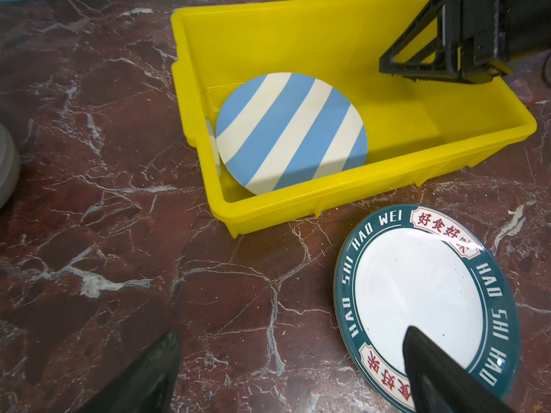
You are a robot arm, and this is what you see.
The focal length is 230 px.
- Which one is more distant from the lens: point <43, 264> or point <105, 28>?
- point <105, 28>
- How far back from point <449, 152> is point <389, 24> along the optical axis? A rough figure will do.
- about 5in
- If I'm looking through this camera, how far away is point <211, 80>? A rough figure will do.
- about 13in
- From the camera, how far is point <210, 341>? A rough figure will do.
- about 9in
